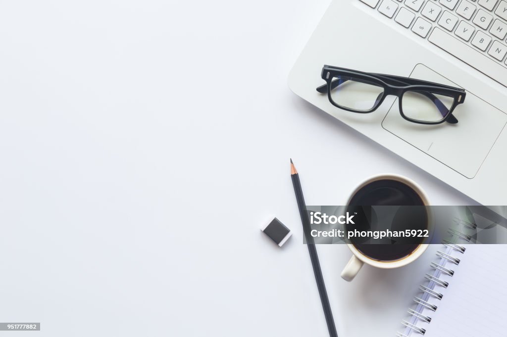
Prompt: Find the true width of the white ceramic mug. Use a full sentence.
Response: To fit around the white ceramic mug, the fingers should spread 8.1 centimeters.

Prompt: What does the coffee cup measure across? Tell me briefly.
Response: Edge to edge, the coffee cup spans 8.3 centimeters.

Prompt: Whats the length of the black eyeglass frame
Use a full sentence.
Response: The actual length of the black eyeglass frame is close to 13.7 centimeters.

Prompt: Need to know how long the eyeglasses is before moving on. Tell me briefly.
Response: Tip to tip, the eyeglasses measure about 13.9 centimeters.

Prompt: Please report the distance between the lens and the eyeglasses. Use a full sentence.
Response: The distance from the camera to the eyeglasses comes out to 56.8 centimeters.

